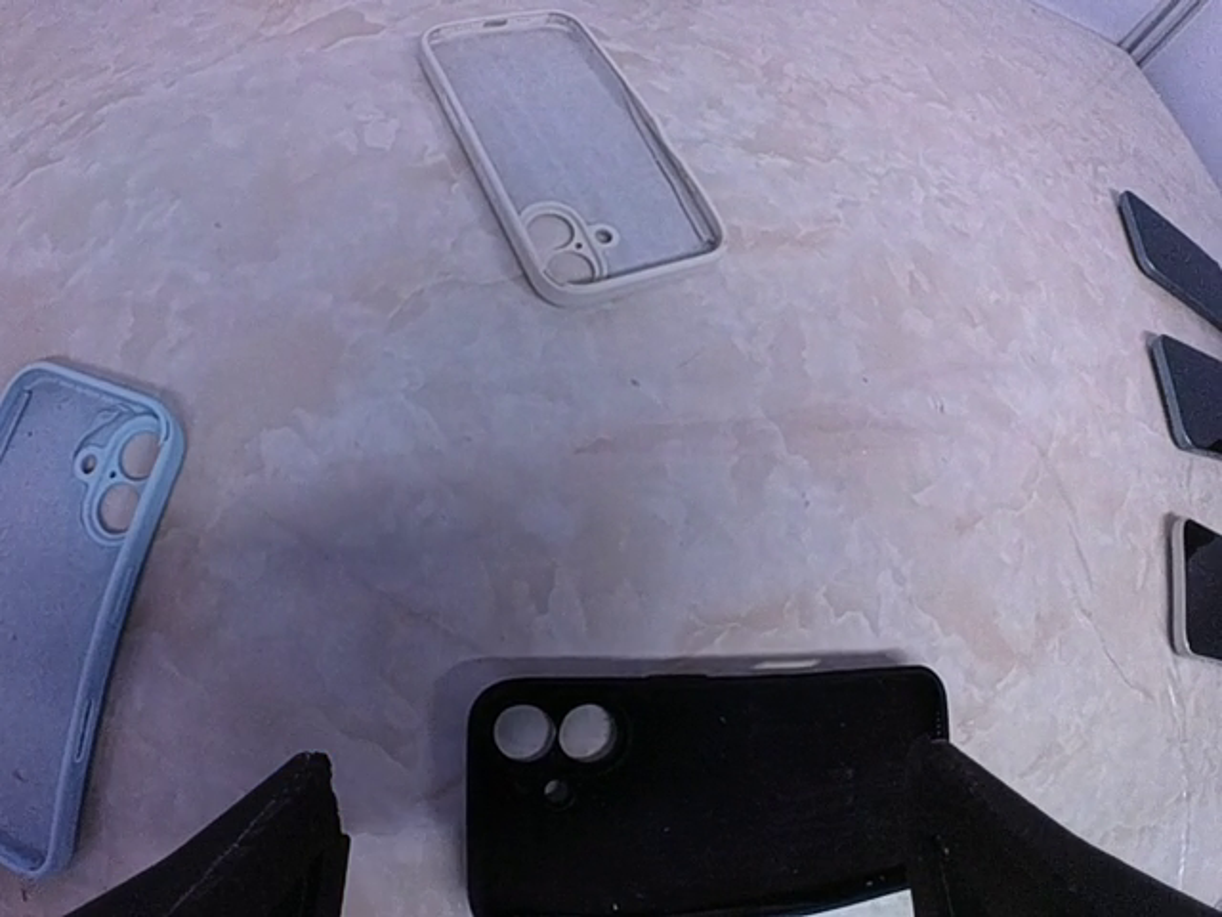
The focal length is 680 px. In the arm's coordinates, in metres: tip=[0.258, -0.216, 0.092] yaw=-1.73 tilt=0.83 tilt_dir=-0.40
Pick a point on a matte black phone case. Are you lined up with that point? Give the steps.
Matte black phone case: at (707, 755)
Where the gripper would land, going straight down: (543, 749)
Error right in the picture ≈ 0.047 m
Error up in the picture ≈ -0.004 m
Picture right, in the arm's axes = (cos(yaw), sin(yaw)) = (cos(-1.73), sin(-1.73)) = (-0.159, -0.987)
Picture up, in the arm's axes = (-sin(yaw), cos(yaw)) = (0.987, -0.159)
Move = error right × picture right + error up × picture up = 0.047 × (-0.159, -0.987) + (-0.004) × (0.987, -0.159) = (-0.011, -0.046) m
New position = tip + move = (0.258, -0.216) + (-0.011, -0.046) = (0.247, -0.262) m
Distance to move = √((-0.011)² + (-0.046)²) = 0.047 m
Lined up (within 0.02 m)? 0.047 ≥ 0.02, so no
